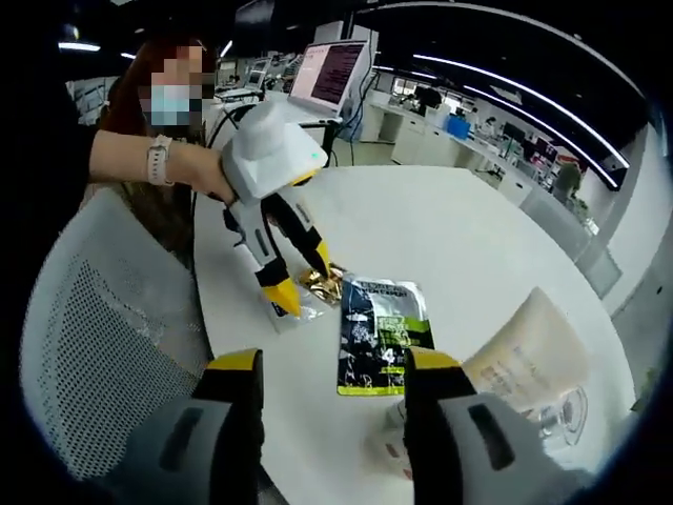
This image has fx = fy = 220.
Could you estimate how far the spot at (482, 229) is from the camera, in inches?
19.0 in or so.
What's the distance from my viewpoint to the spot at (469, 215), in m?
Looks like 0.530 m.
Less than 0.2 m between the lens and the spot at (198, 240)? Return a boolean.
false
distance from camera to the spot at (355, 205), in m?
That's 0.441 m.
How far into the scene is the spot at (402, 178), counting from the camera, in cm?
It's about 60.7 cm away.
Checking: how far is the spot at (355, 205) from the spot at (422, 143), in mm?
Close to 2612 mm.
